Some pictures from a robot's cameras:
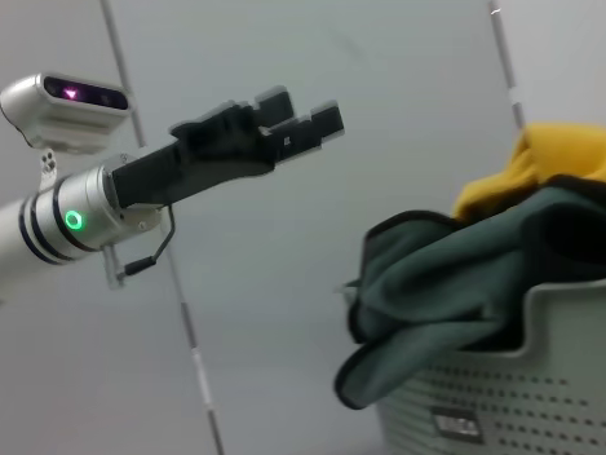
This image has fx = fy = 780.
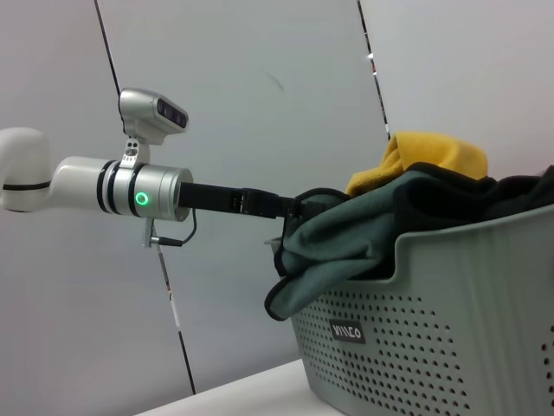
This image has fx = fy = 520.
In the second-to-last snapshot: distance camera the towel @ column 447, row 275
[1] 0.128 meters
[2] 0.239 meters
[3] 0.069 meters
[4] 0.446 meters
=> [4]
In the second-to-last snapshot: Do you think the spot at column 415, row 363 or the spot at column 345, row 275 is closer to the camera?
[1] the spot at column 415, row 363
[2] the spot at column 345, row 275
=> [1]
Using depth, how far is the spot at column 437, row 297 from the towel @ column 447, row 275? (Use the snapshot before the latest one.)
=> 0.014 meters
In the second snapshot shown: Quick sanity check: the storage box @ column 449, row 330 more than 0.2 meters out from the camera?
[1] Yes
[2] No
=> [1]
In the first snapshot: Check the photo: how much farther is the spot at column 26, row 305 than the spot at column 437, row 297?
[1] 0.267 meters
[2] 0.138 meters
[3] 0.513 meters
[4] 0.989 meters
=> [1]
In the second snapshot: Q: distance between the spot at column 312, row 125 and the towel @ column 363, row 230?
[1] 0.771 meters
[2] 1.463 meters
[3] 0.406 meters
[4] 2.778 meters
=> [3]
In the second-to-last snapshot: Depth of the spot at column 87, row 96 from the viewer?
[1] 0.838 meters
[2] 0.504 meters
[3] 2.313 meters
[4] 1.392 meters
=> [2]
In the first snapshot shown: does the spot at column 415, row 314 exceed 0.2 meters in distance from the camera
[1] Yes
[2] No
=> [1]
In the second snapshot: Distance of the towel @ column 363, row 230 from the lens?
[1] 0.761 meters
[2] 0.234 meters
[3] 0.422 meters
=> [3]
